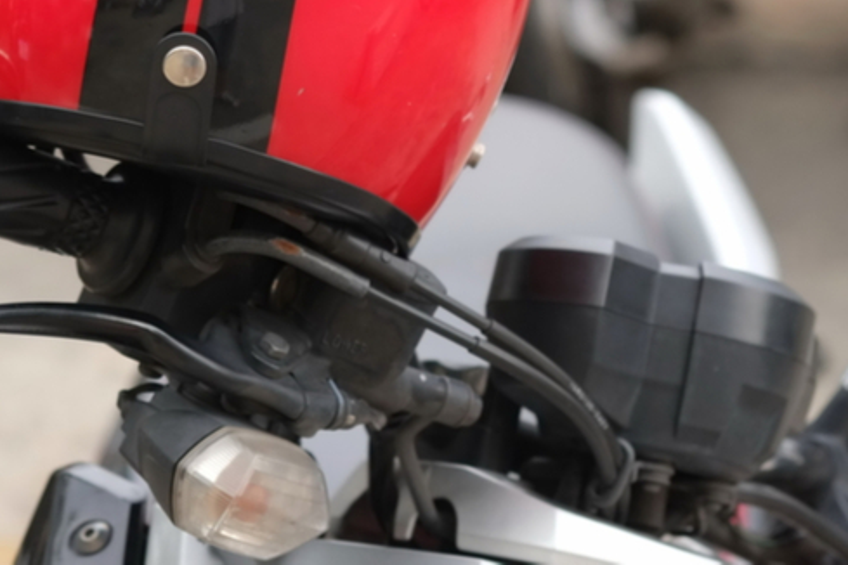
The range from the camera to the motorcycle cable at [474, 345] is 39.8 inches.
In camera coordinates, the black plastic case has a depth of 42.1 inches.
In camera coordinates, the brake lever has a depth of 38.4 inches.
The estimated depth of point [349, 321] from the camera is 39.3 inches.
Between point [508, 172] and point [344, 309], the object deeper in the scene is point [508, 172].
